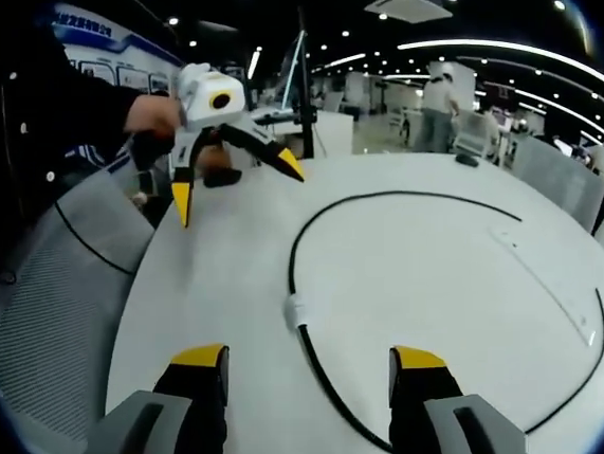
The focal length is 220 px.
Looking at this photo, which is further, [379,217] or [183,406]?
[379,217]

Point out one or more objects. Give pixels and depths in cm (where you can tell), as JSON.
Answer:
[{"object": "gland", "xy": [297, 312], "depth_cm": 20.4}, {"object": "cable", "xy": [363, 197]}]

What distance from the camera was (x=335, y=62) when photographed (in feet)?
14.426

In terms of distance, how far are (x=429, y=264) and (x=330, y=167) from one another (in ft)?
1.263

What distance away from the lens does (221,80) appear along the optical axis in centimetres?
20.7

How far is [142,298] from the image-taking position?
22.0 centimetres

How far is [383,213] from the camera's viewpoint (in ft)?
1.164

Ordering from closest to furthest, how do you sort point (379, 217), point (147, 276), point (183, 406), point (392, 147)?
point (183, 406) < point (147, 276) < point (379, 217) < point (392, 147)

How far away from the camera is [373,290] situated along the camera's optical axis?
22.2 centimetres

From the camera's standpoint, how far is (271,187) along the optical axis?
18.48 inches

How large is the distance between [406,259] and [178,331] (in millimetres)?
275

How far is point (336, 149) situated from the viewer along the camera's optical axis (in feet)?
6.771

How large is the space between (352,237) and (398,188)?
21.1 cm

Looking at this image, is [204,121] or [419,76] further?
[419,76]

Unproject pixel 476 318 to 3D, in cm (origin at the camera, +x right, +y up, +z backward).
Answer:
(18.5, -9.2, -16.8)

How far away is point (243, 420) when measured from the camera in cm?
11.6

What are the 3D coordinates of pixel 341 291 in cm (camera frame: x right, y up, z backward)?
(4.1, -6.7, -22.5)
